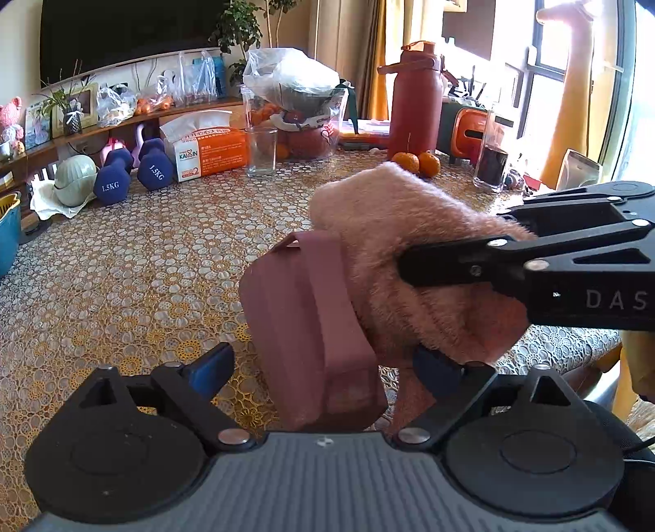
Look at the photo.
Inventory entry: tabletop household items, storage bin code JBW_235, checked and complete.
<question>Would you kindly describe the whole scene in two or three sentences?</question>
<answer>This is a bright indoor room with a table covered by a patterned, lace-like cloth and various household items along its far side. Behind it are a shelf with plants and other objects, a dark screen on the wall, and windows to the right. Black robotic grippers are working in the foreground.</answer>
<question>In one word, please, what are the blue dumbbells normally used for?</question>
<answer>Exercise</answer>
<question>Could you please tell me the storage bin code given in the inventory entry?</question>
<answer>JBW_235</answer>
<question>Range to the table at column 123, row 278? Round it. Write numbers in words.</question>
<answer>twenty-six centimetres</answer>
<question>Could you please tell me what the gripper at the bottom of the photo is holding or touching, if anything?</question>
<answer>It appears to be holding a smooth mauve item together with a fluffy pink cloth.</answer>
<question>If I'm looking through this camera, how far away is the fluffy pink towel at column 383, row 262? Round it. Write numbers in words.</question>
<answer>fourteen centimetres</answer>
